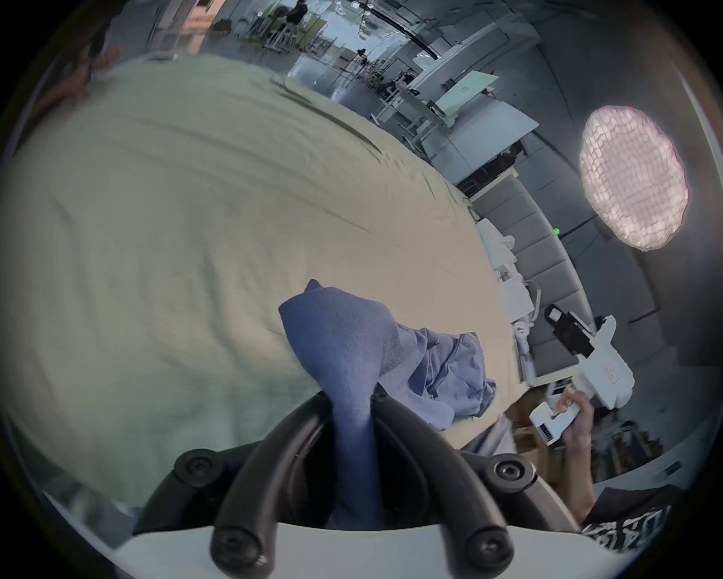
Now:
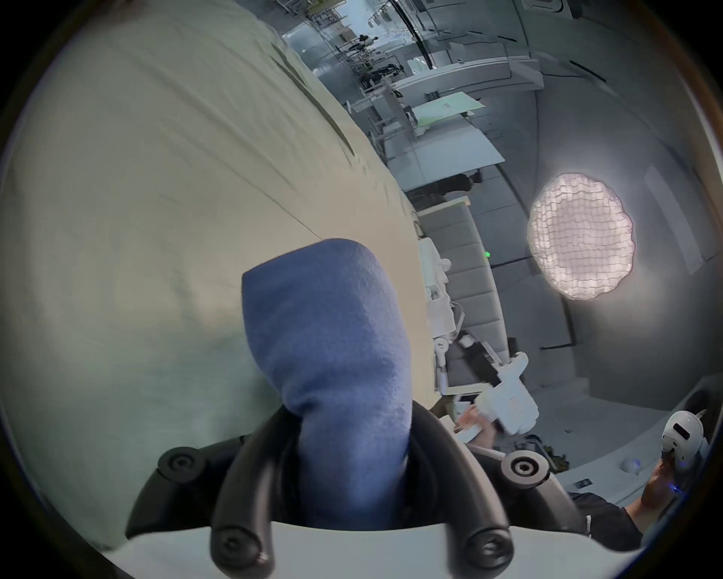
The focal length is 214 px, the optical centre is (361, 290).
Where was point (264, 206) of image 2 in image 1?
[289, 201]
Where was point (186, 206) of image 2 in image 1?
[216, 209]
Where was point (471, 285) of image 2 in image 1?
[541, 259]
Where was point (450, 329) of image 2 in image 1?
[528, 309]
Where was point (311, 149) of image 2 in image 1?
[332, 153]
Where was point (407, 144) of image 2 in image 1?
[443, 138]
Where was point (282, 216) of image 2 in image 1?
[309, 208]
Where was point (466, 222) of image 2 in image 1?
[520, 194]
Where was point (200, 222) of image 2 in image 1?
[229, 219]
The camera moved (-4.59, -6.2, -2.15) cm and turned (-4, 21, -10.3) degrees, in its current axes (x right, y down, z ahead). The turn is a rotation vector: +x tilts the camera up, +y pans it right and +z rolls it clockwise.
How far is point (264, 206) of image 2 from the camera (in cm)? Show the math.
Same point in image 1: (289, 201)
Lens distortion: too large to triangulate
Estimated depth ~ 23.8 cm
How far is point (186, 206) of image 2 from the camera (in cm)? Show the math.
Same point in image 1: (216, 209)
Lens distortion: too large to triangulate
Estimated depth ~ 14.5 cm
